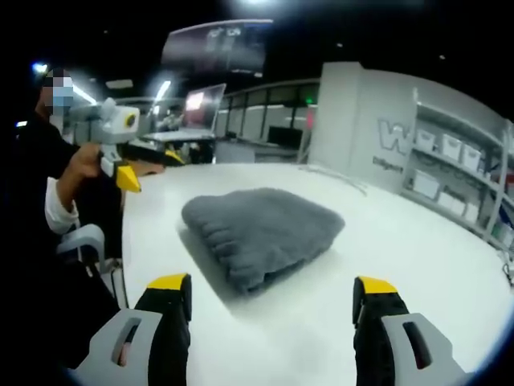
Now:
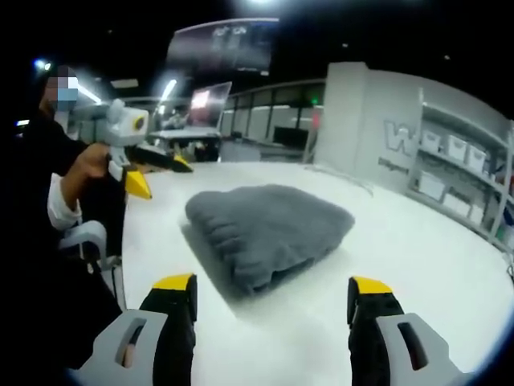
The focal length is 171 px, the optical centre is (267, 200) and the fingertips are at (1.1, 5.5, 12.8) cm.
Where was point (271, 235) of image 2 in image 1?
[264, 238]
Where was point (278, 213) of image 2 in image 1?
[271, 217]
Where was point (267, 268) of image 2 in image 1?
[260, 270]
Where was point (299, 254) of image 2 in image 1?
[289, 256]
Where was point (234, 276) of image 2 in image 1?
[229, 277]
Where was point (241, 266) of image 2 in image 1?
[235, 268]
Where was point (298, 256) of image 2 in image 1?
[288, 258]
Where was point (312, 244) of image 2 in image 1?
[302, 247]
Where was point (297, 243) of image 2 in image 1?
[288, 245]
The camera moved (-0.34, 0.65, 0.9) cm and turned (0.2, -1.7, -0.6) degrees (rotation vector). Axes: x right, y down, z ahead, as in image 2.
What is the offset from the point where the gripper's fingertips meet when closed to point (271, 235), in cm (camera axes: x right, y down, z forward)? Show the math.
In image 1: (264, 238)
Lens distortion: small
Corrected for the turn = (264, 238) rotated by (-0.2, 1.7, 0.6) degrees = (269, 239)
Shift in y = 239 - 235 = 4 px, too small to triangulate
Depth ≈ 16.1 cm
Right of the camera = (x - centre x) × depth / focal length = (271 - 267) × 16.1 / 171 = 0.4 cm
Down from the camera = (y - centre y) × depth / focal length = (235 - 200) × 16.1 / 171 = 3.3 cm
Offset = (right, down, depth) - fingertips = (0.4, 3.3, 16.1) - (1.1, 5.5, 12.8) = (-0.7, -2.2, 3.3) cm
If I closed now, would that point be between the fingertips? no
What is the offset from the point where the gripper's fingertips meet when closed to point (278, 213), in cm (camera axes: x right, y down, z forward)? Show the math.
In image 1: (271, 217)
Lens distortion: small
Corrected for the turn = (271, 217) rotated by (-0.2, 1.7, 0.6) degrees = (276, 218)
Shift in y = 218 - 213 = 5 px, too small to triangulate
Depth ≈ 19.9 cm
Right of the camera = (x - centre x) × depth / focal length = (278 - 267) × 19.9 / 171 = 1.3 cm
Down from the camera = (y - centre y) × depth / focal length = (213 - 200) × 19.9 / 171 = 1.5 cm
Offset = (right, down, depth) - fingertips = (1.3, 1.5, 19.9) - (1.1, 5.5, 12.8) = (0.2, -4.0, 7.1) cm
If I closed now, would that point be between the fingertips? no
